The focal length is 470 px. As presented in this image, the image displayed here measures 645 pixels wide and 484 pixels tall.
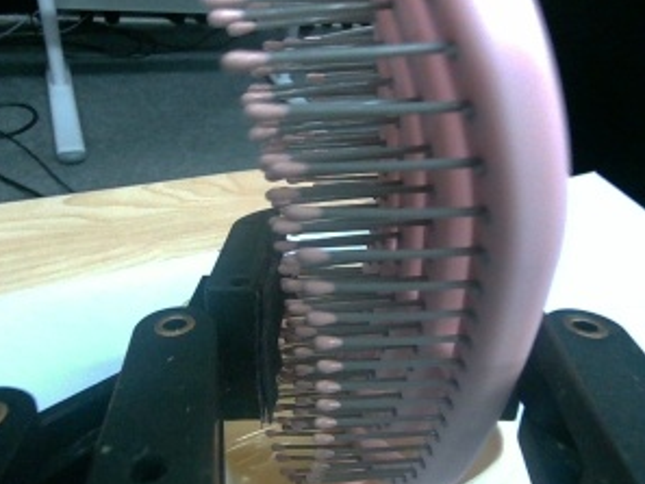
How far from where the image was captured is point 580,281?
0.364 metres

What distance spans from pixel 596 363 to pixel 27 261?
1.011 ft

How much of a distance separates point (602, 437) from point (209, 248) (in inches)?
10.90

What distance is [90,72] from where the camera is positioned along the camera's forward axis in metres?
1.501

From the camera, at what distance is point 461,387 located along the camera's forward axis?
0.075 m

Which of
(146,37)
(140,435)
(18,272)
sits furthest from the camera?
(146,37)

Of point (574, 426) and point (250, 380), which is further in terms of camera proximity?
point (250, 380)

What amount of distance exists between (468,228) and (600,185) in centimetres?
48.4

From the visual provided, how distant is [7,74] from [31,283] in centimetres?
147.0

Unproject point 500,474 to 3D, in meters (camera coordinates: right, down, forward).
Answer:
(0.089, 0.117, 0.240)

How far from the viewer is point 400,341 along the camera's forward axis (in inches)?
2.96

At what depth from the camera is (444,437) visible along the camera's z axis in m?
0.081

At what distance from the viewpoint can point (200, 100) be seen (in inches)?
60.37

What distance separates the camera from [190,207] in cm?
34.5

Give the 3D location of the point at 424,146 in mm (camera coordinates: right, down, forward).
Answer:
(14, -13, 64)

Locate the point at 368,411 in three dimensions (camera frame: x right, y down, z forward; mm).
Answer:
(8, 30, 83)

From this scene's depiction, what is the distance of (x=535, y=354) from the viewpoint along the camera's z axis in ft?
0.241

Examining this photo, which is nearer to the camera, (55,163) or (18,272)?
(18,272)

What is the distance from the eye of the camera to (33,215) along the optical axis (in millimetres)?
308

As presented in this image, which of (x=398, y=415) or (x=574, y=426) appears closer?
(x=574, y=426)

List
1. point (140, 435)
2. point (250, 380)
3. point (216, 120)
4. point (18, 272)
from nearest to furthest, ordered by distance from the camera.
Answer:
point (140, 435)
point (250, 380)
point (18, 272)
point (216, 120)

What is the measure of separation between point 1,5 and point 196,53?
627mm

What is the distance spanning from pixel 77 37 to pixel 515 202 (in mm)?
1938
